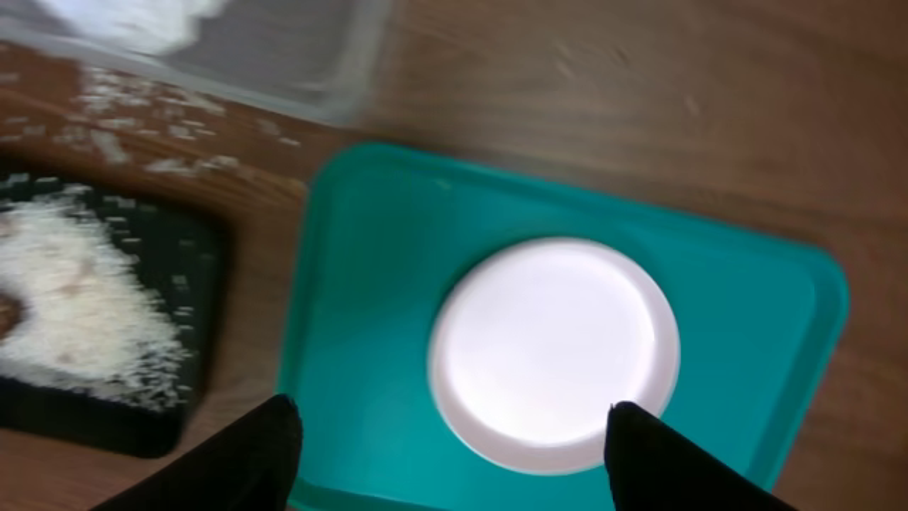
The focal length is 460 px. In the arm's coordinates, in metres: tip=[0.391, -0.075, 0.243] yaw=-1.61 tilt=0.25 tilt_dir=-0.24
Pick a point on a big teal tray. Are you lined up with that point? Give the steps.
Big teal tray: at (414, 213)
Going straight down, the gripper lands at: (439, 232)
Offset right in the picture ≈ -0.018 m
Offset up in the picture ≈ 0.013 m
Picture right, in the arm's axes = (cos(yaw), sin(yaw)) = (cos(-1.61), sin(-1.61)) = (-0.039, -0.999)
Picture up, in the arm's axes = (-sin(yaw), cos(yaw)) = (0.999, -0.039)
Move = offset right × picture right + offset up × picture up = -0.018 × (-0.039, -0.999) + 0.013 × (0.999, -0.039) = (0.014, 0.017) m
New position = tip + move = (0.391, -0.075) + (0.014, 0.017) = (0.405, -0.058) m
Distance to move = √(0.014² + 0.017²) = 0.022 m
Lined up (within 0.02 m)? 0.022 ≥ 0.02, so no
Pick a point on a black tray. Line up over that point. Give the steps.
Black tray: at (180, 247)
Going straight down, the gripper lands at: (439, 232)
Offset right in the picture ≈ -0.190 m
Offset up in the picture ≈ -0.013 m
Picture right, in the arm's axes = (cos(yaw), sin(yaw)) = (cos(-1.61), sin(-1.61)) = (-0.039, -0.999)
Picture up, in the arm's axes = (-sin(yaw), cos(yaw)) = (0.999, -0.039)
Move = offset right × picture right + offset up × picture up = -0.190 × (-0.039, -0.999) + (-0.013) × (0.999, -0.039) = (-0.006, 0.190) m
New position = tip + move = (0.391, -0.075) + (-0.006, 0.190) = (0.385, 0.115) m
Distance to move = √((-0.006)² + 0.190²) = 0.190 m
Lined up already (within 0.02 m)? 0.190 ≥ 0.02, so no
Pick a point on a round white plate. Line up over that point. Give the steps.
Round white plate: at (556, 332)
Going straight down, the gripper lands at: (439, 232)
Offset right in the picture ≈ 0.091 m
Offset up in the picture ≈ -0.077 m
Picture right, in the arm's axes = (cos(yaw), sin(yaw)) = (cos(-1.61), sin(-1.61)) = (-0.039, -0.999)
Picture up, in the arm's axes = (-sin(yaw), cos(yaw)) = (0.999, -0.039)
Move = offset right × picture right + offset up × picture up = 0.091 × (-0.039, -0.999) + (-0.077) × (0.999, -0.039) = (-0.080, -0.088) m
New position = tip + move = (0.391, -0.075) + (-0.080, -0.088) = (0.311, -0.163) m
Distance to move = √((-0.080)² + (-0.088)²) = 0.119 m
Lined up already (within 0.02 m)? 0.119 ≥ 0.02, so no
